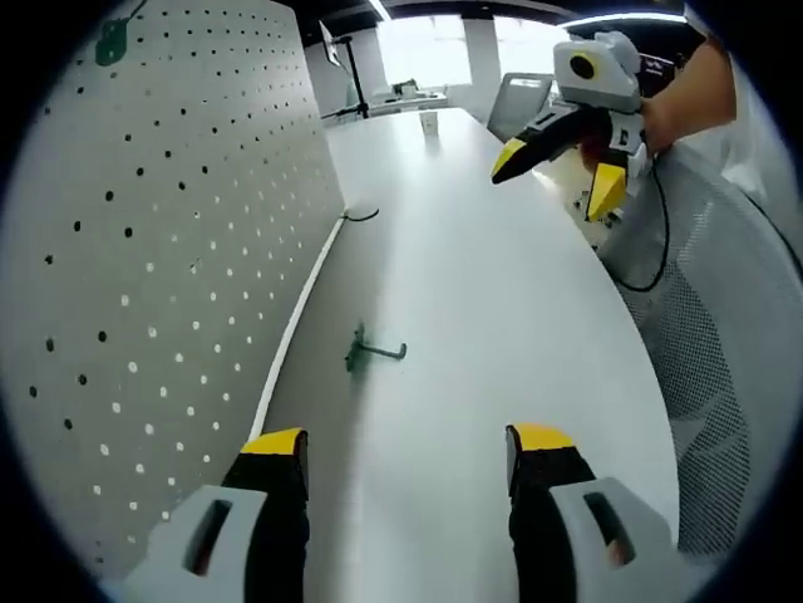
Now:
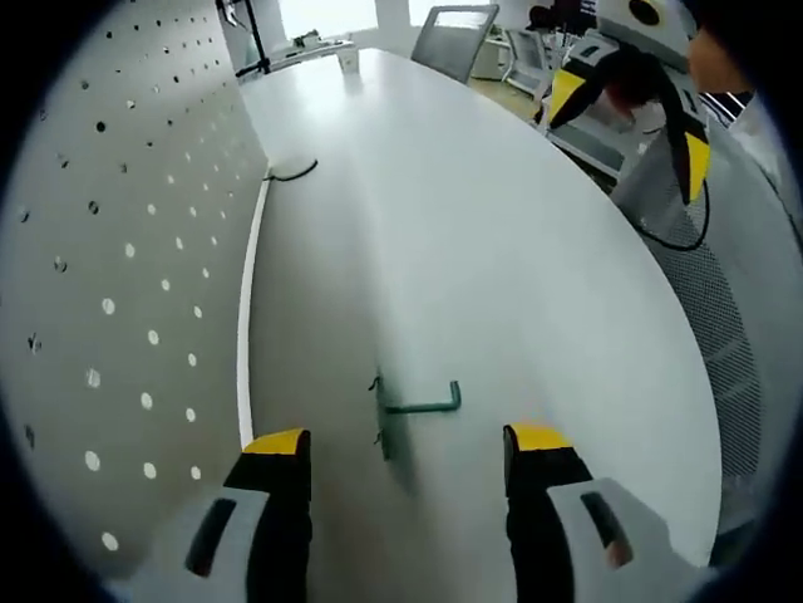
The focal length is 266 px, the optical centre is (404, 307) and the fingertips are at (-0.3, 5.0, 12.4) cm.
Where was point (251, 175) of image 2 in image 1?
[325, 208]
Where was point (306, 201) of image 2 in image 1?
[362, 238]
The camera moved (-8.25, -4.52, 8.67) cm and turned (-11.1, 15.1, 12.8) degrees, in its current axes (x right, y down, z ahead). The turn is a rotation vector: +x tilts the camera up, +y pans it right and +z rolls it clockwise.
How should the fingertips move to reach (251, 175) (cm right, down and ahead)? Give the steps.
Same point in image 1: (325, 208)
Lens distortion: too large to triangulate
Depth by eye ≈ 19.4 cm
Right of the camera ≈ -14.2 cm
Down from the camera ≈ -12.2 cm
From the fingertips = (right, down, depth) - fingertips = (-14.2, -12.2, 19.4) - (-0.3, 5.0, 12.4) = (-13.9, -17.2, 7.0) cm
Between the fingers? no
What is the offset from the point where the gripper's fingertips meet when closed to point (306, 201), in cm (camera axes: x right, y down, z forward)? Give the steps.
Same point in image 1: (362, 238)
Lens distortion: too large to triangulate
Depth by eye ≈ 21.3 cm
Right of the camera ≈ -8.8 cm
Down from the camera ≈ -9.4 cm
From the fingertips = (right, down, depth) - fingertips = (-8.8, -9.4, 21.3) - (-0.3, 5.0, 12.4) = (-8.5, -14.4, 8.9) cm
Between the fingers? no
